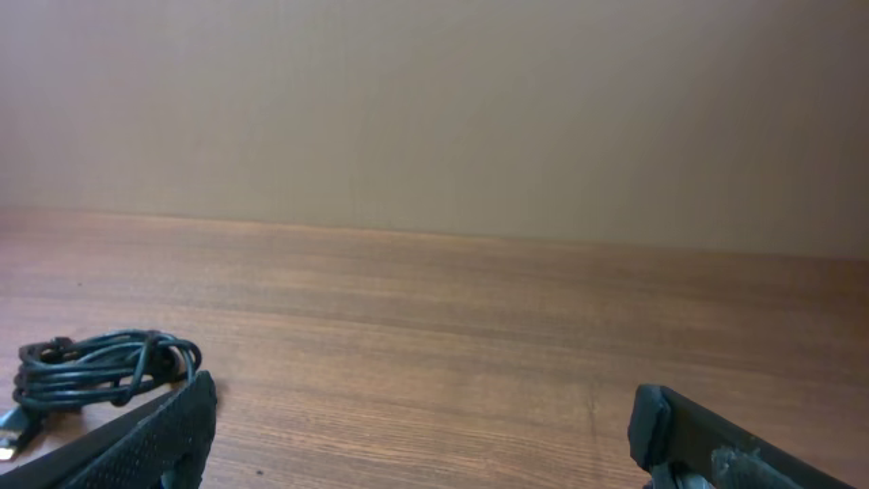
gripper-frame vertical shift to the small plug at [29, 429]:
17.8 cm down
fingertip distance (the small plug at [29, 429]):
36.9 cm
